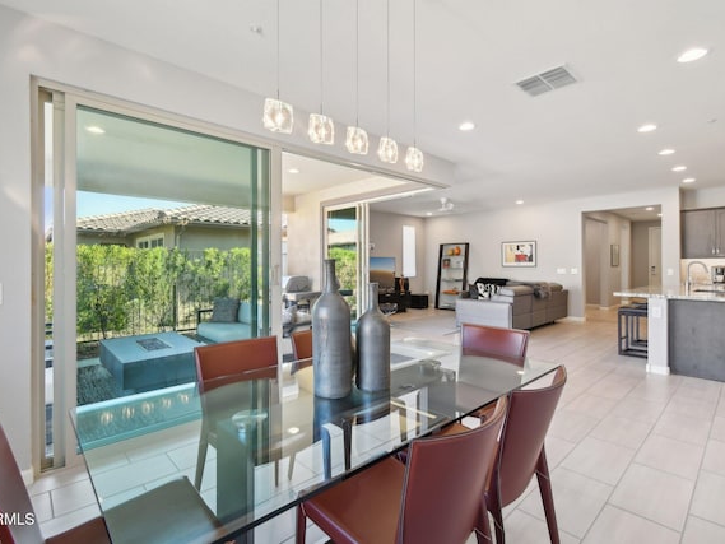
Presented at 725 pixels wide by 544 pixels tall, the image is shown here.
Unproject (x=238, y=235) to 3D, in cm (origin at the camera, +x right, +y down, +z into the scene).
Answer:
(-104, -31, 304)

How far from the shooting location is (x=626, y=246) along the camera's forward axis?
1055 cm

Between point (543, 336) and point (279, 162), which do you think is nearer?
point (279, 162)

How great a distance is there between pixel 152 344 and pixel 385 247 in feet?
24.8

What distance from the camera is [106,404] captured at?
5.22 ft

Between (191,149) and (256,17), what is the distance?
3.64 ft

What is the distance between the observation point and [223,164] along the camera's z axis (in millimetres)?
2939

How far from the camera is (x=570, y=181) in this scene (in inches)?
253

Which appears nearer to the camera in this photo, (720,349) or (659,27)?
(659,27)

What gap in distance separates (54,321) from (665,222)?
30.1 ft

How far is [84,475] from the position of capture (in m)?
2.16

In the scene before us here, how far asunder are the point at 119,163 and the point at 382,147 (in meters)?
1.81

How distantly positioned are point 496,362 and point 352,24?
2173mm

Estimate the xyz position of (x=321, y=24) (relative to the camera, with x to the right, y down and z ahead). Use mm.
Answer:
(-244, -1458, 2167)

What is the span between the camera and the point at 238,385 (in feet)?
6.15

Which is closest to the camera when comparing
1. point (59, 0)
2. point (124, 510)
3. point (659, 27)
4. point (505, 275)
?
point (124, 510)

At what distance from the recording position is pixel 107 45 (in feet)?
7.50

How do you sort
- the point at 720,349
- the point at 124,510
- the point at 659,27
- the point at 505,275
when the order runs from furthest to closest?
1. the point at 505,275
2. the point at 720,349
3. the point at 659,27
4. the point at 124,510

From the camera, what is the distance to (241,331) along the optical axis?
121 inches

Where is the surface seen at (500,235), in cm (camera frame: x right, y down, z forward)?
(350, -94, 955)

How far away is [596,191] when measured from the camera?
7.36 metres

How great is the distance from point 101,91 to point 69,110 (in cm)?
22

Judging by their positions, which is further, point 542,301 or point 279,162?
point 542,301
